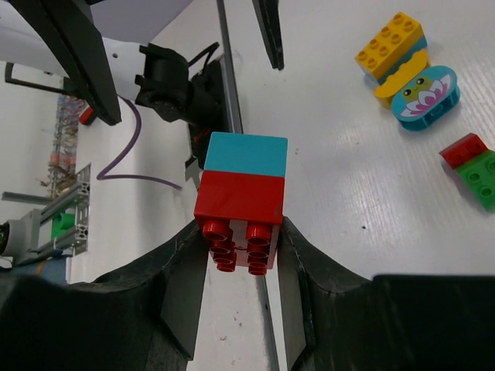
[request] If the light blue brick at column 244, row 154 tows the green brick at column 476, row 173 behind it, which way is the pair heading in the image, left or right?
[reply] left
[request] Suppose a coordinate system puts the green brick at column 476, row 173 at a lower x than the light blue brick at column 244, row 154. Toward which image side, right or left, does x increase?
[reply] left
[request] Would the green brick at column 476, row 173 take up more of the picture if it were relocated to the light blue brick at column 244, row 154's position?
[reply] yes
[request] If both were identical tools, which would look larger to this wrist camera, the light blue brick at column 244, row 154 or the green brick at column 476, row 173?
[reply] the light blue brick
